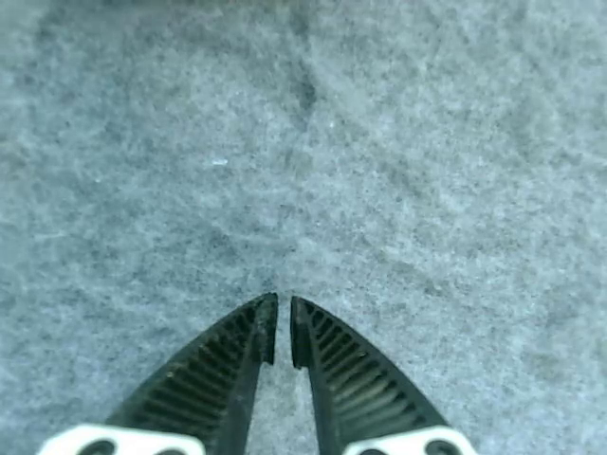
Q1. What's the distance from my viewpoint to the point at x=264, y=342 (mm)?
A1. 105 mm

Q2. What's the distance from my viewpoint to the point at x=396, y=419 (mm)?
A2. 81 mm

Q3. What's the distance from my viewpoint to the point at x=524, y=394 (mm)?
A3. 137 mm

Q4. What's the distance from my viewpoint to the point at x=349, y=302 (mm)?
A4. 133 mm

Q5. What's the distance from my viewpoint to the point at x=395, y=253 (mm)?
A5. 136 mm

Q6. What's the distance from my viewpoint to the point at x=469, y=29 (mm)?
A6. 147 mm

Q7. Report the depth value at the point at x=165, y=75. (Unit: mm)
A7. 136 mm

